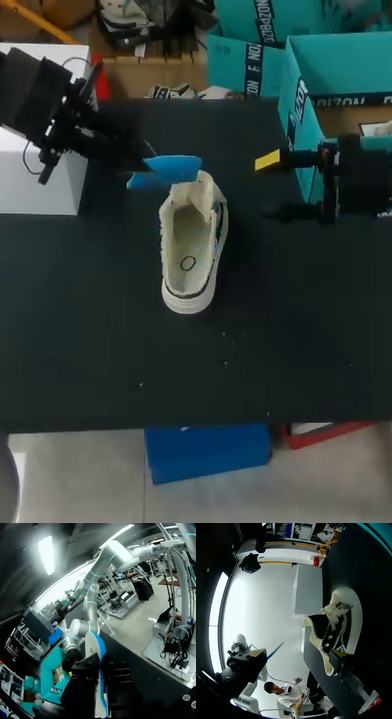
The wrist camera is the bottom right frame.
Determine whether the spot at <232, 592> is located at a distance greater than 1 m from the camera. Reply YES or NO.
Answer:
YES
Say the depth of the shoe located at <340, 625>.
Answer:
The range from the camera to the shoe located at <340, 625> is 0.17 m.
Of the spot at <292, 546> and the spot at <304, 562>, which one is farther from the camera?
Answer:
Between the spot at <304, 562> and the spot at <292, 546>, the object deeper in the scene is the spot at <304, 562>.
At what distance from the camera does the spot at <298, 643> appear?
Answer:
In this image, the depth of the spot at <298, 643> is roughly 1.62 m.
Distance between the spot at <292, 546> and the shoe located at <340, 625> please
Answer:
Taking depth into account, the spot at <292, 546> and the shoe located at <340, 625> are 2.23 m apart.
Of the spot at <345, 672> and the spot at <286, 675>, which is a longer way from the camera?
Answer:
Ranking the spot at <345, 672> and the spot at <286, 675> by depth, the farther comes out as the spot at <286, 675>.
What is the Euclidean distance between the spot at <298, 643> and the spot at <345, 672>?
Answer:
In the real scene, the spot at <298, 643> and the spot at <345, 672> are separated by 1.60 m, point to point.
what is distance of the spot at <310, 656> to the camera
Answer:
Measured from the camera, the spot at <310, 656> is 0.55 m away.
